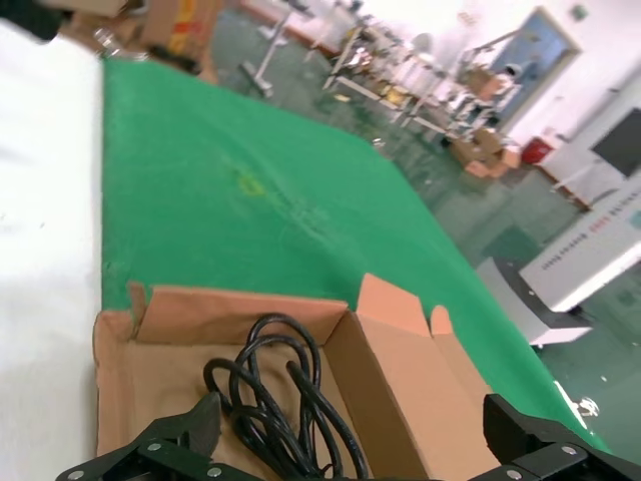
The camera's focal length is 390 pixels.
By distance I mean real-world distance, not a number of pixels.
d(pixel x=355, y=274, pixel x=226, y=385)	23.4 cm
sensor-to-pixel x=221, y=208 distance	45.2 cm
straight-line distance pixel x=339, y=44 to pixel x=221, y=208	471.3 cm
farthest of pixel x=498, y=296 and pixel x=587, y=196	pixel x=587, y=196
